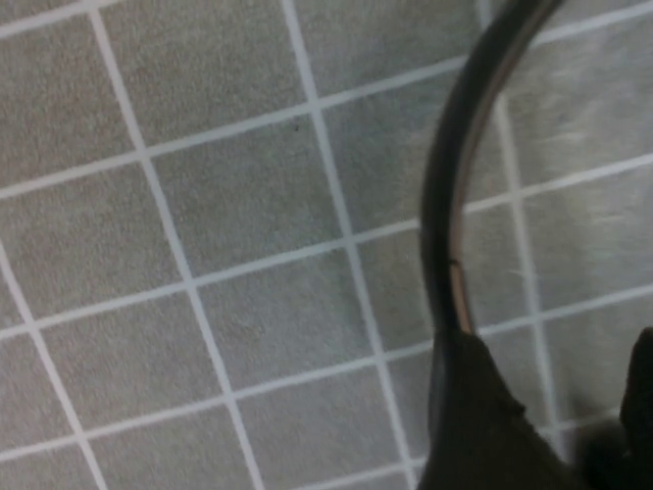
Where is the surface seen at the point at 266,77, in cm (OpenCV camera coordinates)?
(-1.5, -4.3, 15.3)

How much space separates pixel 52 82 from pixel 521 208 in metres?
0.123

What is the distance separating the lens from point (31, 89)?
0.153 metres

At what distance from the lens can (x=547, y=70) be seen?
157 mm

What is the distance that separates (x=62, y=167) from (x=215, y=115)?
0.135 feet

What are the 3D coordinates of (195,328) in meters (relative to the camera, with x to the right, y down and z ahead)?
(-0.037, 0.021, 0.171)

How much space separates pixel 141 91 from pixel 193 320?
6.1 cm

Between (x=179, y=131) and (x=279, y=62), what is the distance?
3.0 centimetres

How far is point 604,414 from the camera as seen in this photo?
18.2 centimetres

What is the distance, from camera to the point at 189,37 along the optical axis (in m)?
0.150

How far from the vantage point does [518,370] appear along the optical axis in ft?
0.585

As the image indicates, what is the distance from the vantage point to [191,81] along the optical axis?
6.01 inches

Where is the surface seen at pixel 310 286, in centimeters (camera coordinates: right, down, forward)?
(-0.5, 1.0, 16.8)

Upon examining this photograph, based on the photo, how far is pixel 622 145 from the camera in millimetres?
162

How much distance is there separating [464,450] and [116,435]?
0.427 feet

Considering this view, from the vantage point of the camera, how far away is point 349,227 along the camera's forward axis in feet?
0.538

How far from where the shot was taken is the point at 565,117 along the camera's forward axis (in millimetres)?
160

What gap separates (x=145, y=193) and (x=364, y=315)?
0.219 feet
